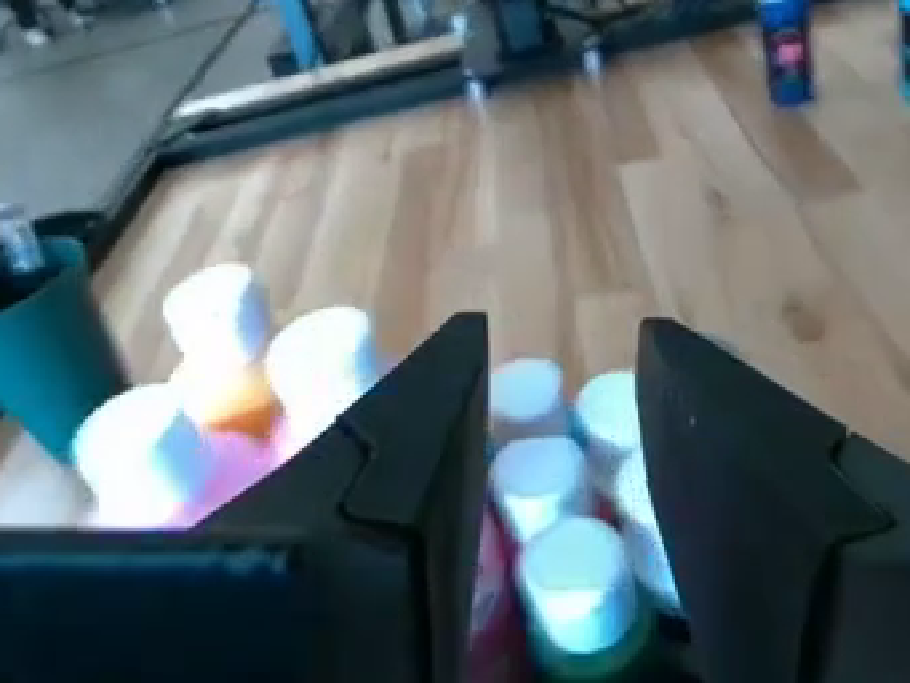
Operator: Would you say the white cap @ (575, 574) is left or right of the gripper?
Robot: right
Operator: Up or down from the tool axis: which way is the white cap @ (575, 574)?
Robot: down
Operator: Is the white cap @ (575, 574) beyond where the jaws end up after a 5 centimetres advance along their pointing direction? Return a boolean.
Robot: true
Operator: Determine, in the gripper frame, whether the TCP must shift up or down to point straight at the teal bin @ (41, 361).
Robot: down
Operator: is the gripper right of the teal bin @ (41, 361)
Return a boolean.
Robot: true
